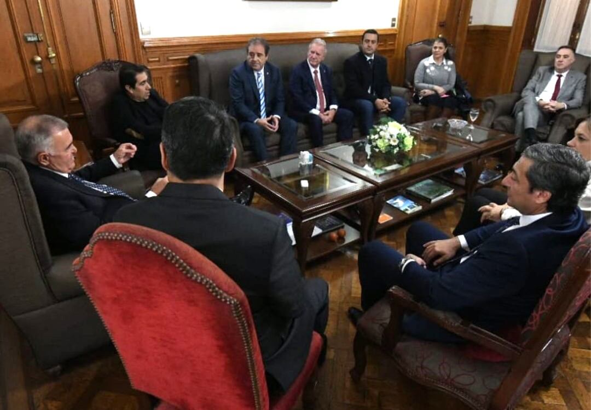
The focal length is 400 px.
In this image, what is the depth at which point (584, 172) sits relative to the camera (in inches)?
45.8

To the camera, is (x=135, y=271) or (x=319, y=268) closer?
(x=135, y=271)

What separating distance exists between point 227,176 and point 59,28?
156 cm

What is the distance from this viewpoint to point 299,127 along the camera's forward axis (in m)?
3.43

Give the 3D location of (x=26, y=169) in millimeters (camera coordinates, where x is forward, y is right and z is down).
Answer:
(1452, -969, -129)

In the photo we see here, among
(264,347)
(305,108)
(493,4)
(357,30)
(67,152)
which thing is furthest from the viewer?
(493,4)

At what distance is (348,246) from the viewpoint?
2455 mm

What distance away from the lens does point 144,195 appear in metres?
2.15

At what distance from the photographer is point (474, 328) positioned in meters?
1.15

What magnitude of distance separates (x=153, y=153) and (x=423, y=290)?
78.4 inches

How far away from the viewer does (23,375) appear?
5.31ft

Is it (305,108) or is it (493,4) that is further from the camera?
(493,4)

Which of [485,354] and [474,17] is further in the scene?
[474,17]

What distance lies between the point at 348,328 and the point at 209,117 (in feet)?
4.23

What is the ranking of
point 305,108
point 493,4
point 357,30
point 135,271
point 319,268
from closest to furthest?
point 135,271, point 319,268, point 305,108, point 357,30, point 493,4

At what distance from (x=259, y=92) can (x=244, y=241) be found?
2659 millimetres

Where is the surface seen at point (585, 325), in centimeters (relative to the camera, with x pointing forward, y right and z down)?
(194, 140, 58)

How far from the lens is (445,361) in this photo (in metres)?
1.25

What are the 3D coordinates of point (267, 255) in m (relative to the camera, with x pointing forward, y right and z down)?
(0.91, -0.06, 0.11)

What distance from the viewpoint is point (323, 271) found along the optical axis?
89.2 inches

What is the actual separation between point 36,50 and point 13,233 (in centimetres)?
211

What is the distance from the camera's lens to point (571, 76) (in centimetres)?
359

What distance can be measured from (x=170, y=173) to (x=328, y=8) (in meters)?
3.76
